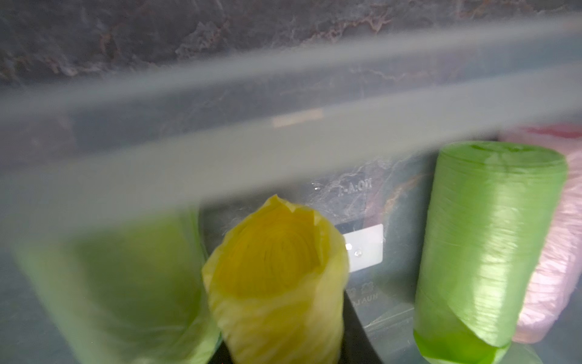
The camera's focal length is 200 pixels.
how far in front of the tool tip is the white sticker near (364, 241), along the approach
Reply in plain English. Along where the gripper points, the separation between its tips and the white sticker near (364, 241) is 4.3 centimeters.
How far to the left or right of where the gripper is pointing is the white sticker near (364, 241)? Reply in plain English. I need to move sideways to line up with the white sticker near (364, 241), and the move is 4.8 centimeters right.
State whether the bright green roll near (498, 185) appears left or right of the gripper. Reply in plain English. Measured against the claw, the bright green roll near (498, 185) lies right.
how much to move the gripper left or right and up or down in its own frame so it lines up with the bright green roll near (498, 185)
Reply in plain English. The alignment correction needed for the bright green roll near (498, 185) in the gripper's frame is 10.0 centimeters right and 3.9 centimeters up.
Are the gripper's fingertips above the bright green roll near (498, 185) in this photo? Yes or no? No.
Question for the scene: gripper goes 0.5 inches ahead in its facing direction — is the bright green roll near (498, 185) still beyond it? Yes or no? Yes
